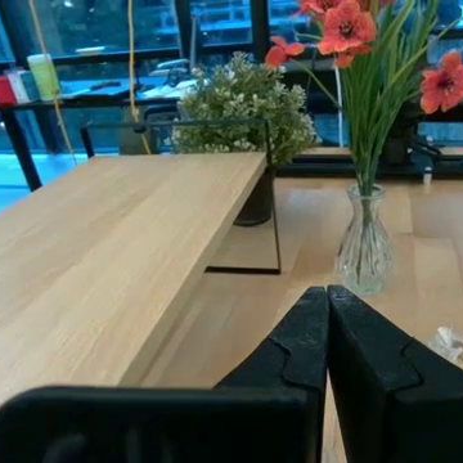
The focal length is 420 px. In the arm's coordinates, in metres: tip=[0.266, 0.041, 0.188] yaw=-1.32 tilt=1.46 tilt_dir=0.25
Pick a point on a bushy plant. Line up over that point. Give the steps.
Bushy plant: at (243, 103)
Spot straight below the gripper: below the image
Offset right in the image ~ -0.050 m
Offset up in the image ~ 0.423 m
Image right, in the arm's axes = (cos(yaw), sin(yaw)) = (cos(-1.32), sin(-1.32)) = (0.248, -0.969)
Image up, in the arm's axes = (-sin(yaw), cos(yaw)) = (0.969, 0.248)
Move = offset right * image right + offset up * image up = -0.050 * (0.248, -0.969) + 0.423 * (0.969, 0.248) = (0.397, 0.153) m
Target = tip + move = (0.266, 0.041) + (0.397, 0.153) = (0.663, 0.194) m
Length of the move = sqrt(0.397**2 + 0.153**2) = 0.425 m
Lined up before moving (within 0.02 m)? 0.425 >= 0.02, so no
